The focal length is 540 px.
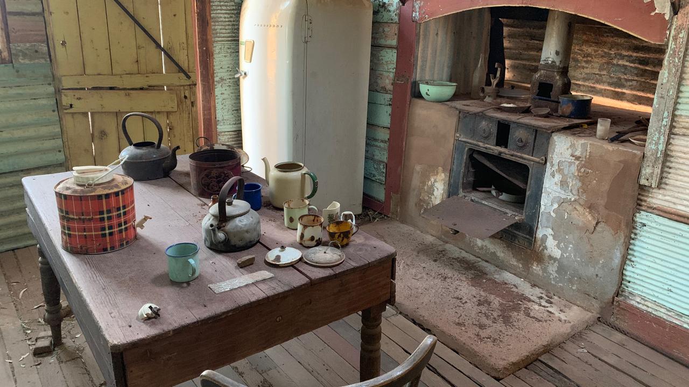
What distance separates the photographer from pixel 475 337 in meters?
3.01

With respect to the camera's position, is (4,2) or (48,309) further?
(4,2)

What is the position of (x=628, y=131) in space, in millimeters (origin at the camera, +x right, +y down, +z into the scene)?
(1663, -364, 3150)

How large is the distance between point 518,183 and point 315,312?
91.2 inches

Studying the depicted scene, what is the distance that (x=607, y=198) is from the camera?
10.0 feet

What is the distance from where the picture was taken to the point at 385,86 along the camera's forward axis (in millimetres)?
4457

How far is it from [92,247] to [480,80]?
133 inches

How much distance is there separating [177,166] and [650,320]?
2.75m

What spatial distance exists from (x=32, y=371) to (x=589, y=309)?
3.11 metres

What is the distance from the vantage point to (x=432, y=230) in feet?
14.2

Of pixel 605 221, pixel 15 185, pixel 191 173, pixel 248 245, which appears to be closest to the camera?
pixel 248 245

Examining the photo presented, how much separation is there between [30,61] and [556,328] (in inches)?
150

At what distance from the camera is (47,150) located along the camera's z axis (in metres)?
3.90

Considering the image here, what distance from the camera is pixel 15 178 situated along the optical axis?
383cm

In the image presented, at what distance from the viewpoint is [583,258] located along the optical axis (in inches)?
128

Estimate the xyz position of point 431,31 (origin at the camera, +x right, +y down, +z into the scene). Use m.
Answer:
(0.67, -1.25, 4.16)

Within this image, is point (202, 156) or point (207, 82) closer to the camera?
point (202, 156)

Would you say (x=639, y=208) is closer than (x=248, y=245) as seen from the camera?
No

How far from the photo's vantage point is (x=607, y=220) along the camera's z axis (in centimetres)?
308

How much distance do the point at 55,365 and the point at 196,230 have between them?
123 centimetres

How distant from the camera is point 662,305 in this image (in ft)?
9.64

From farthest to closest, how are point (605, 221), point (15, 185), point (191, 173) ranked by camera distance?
point (15, 185), point (605, 221), point (191, 173)

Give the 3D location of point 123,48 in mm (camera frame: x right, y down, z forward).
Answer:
(-1642, -1078, 3996)
